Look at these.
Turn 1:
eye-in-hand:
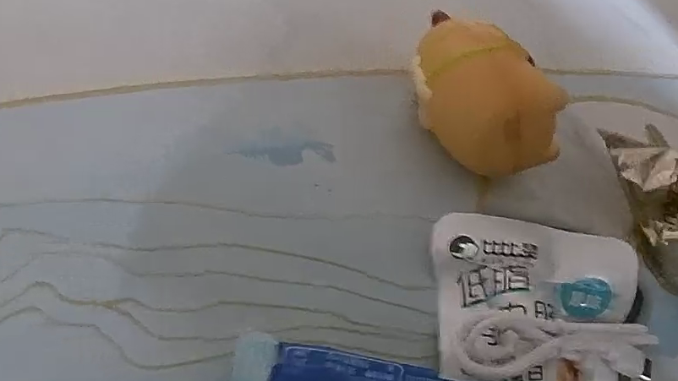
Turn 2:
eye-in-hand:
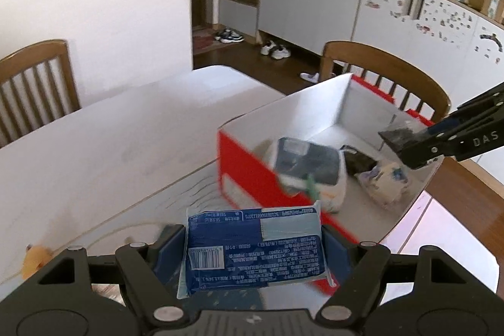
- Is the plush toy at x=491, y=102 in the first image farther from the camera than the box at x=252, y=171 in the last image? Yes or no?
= No
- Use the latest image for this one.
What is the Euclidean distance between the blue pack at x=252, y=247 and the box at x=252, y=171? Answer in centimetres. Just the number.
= 17.2
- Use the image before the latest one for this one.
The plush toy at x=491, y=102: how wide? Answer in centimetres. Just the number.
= 4.8
